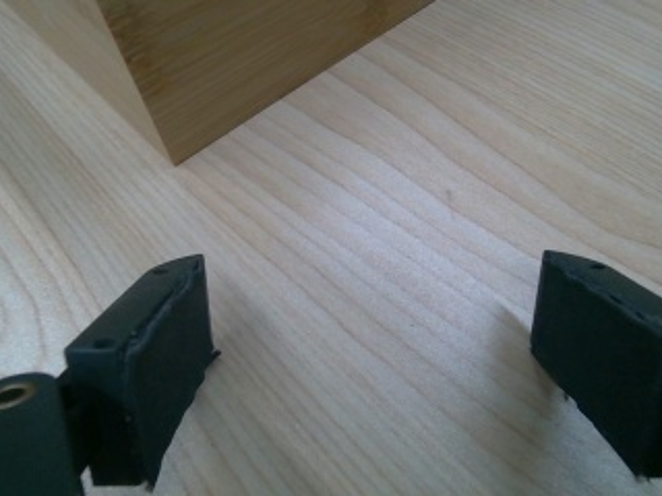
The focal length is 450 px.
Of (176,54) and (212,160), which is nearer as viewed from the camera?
(176,54)

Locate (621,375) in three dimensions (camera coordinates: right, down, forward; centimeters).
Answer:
(4.3, 1.9, 6.6)

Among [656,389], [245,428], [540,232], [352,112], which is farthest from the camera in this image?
[352,112]

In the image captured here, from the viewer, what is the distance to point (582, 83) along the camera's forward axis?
144 millimetres

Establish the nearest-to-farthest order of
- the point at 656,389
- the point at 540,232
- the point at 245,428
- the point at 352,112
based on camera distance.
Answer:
the point at 656,389 < the point at 245,428 < the point at 540,232 < the point at 352,112

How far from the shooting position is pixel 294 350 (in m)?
0.10

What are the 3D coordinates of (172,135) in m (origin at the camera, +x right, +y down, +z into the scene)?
(-0.042, -0.030, 0.120)

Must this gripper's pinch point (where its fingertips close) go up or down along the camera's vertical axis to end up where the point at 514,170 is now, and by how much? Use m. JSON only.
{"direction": "up", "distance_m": 0.028}

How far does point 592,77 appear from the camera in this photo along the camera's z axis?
0.479ft

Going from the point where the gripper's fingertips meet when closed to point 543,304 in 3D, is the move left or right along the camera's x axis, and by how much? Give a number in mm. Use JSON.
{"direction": "right", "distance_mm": 30}

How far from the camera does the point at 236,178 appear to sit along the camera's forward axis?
126mm

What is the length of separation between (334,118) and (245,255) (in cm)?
5.3

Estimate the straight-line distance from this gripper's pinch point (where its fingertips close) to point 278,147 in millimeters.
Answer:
48

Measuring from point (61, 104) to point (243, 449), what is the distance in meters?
0.12

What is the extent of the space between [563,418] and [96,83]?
153 millimetres

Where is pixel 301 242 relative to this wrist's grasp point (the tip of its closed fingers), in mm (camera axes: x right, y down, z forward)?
(-17, -8, 3)

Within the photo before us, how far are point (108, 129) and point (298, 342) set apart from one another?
8.9cm

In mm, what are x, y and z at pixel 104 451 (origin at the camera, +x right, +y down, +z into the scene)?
(-31, 28, 62)

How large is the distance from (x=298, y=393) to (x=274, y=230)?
0.138 feet

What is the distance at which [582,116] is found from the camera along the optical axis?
137mm

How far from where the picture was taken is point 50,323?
10.5 centimetres

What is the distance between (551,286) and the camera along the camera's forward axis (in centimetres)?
8.1

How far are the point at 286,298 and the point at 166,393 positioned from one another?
0.04 meters

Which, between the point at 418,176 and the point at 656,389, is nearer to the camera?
the point at 656,389

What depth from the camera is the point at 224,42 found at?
11.3 centimetres

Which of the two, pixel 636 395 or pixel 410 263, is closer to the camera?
pixel 636 395

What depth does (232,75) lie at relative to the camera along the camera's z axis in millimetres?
122
